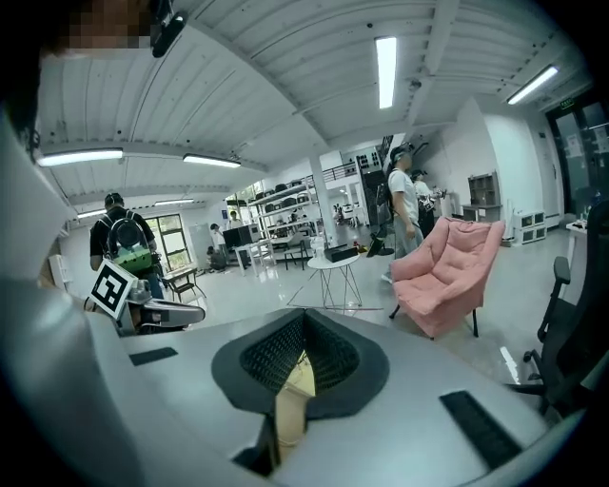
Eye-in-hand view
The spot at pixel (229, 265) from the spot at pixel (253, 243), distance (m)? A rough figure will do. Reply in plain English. My estimate is 2.4 m.
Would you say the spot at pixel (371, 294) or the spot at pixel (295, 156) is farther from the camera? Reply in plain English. The spot at pixel (295, 156) lies farther out.
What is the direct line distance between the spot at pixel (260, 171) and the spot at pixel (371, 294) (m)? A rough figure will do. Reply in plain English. Straight line: 4.0 m.
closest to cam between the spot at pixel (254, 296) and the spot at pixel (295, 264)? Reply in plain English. Pretty sure it's the spot at pixel (254, 296).
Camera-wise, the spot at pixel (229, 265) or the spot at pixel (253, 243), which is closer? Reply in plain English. The spot at pixel (253, 243), by the look of it.
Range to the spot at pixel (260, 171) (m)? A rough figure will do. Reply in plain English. It's 3.8 m away.
